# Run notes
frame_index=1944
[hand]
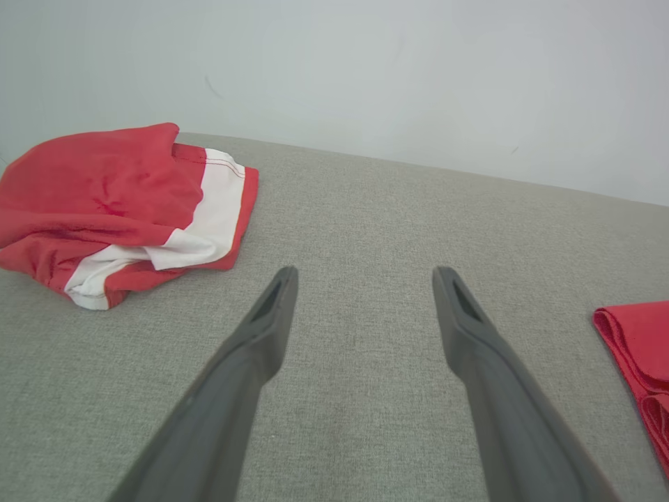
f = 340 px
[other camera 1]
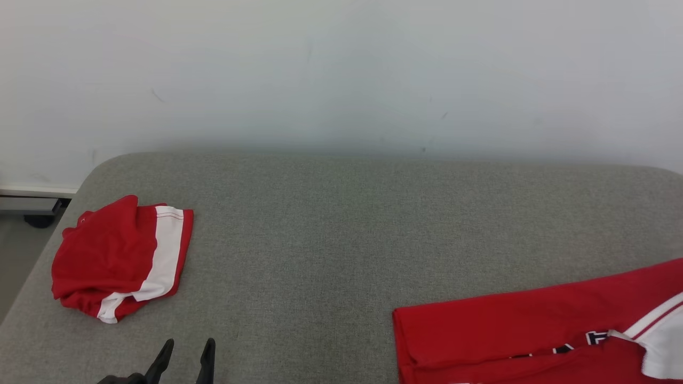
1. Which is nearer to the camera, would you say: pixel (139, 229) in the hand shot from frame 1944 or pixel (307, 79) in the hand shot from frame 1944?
Pixel (139, 229) in the hand shot from frame 1944 is in front.
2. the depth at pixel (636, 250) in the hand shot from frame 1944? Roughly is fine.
The depth is 14 inches.
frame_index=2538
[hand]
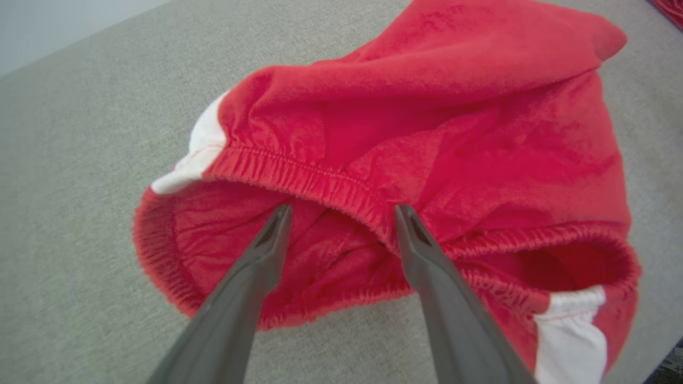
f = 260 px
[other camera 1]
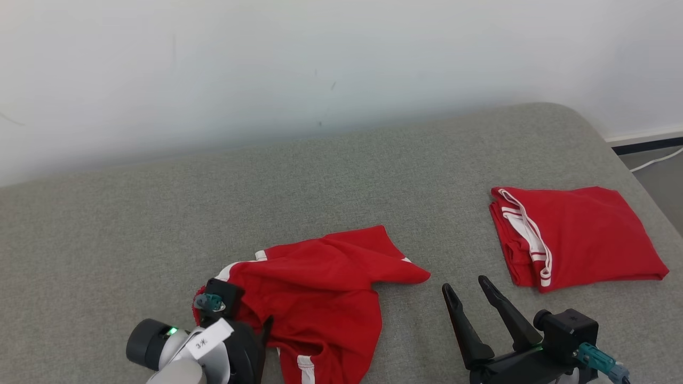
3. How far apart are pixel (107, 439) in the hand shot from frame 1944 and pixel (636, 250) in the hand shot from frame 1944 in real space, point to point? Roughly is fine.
They're about 19 inches apart.
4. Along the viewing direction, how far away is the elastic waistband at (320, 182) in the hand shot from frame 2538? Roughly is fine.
Somewhere near 4 inches.
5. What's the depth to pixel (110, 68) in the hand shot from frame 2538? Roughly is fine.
Approximately 7 inches.
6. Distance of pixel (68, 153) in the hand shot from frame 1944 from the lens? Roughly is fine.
I'd say 10 inches.
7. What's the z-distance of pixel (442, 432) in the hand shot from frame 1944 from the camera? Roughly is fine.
Depth: 8 inches.
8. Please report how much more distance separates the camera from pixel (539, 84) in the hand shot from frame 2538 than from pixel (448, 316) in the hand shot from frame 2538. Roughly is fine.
Around 2 inches deeper.
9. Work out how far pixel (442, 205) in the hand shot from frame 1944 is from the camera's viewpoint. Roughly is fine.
It's roughly 14 inches from the lens.
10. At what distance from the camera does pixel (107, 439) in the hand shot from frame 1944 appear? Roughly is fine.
About 7 inches from the camera.
